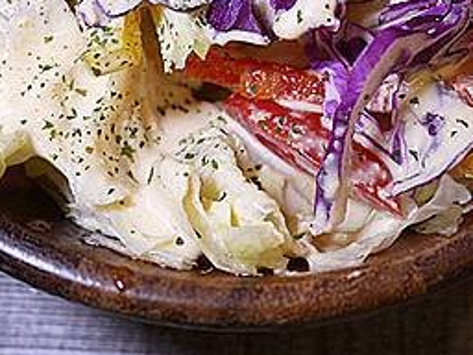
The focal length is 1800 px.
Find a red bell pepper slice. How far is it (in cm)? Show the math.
Pixel: (309, 145)
Endpoints: (228, 98), (400, 206)
Size in the image = √((400 - 228)² + (206 - 98)²) = 203 px
Physical size ≈ 4.1 cm
Depth = focal length × physical size / size in the image = 1800 × 4.1 / 203 = 36.4 cm
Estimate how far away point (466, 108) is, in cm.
36.1
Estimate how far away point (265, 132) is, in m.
0.367
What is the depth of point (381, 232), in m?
0.356
